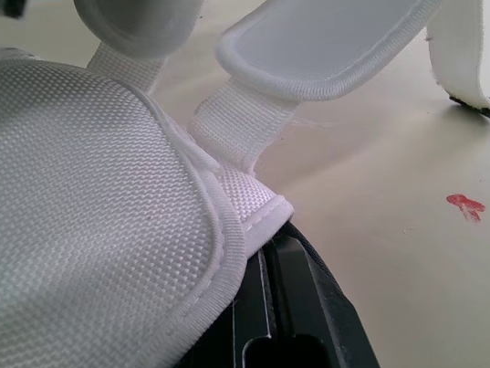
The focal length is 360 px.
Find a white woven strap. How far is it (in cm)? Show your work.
Position in the image: (139, 73)
Edge pixels: (95, 53), (157, 76)
Span in the image = sqrt((157 - 95)^2 + (76 - 53)^2) = 66 px
True span: about 1.5 cm
Depth = focal length * true span / span in the image = 360 * 1.5 / 66 = 8.2 cm
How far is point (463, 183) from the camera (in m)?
0.121
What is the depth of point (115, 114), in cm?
7.2
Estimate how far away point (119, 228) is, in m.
0.061
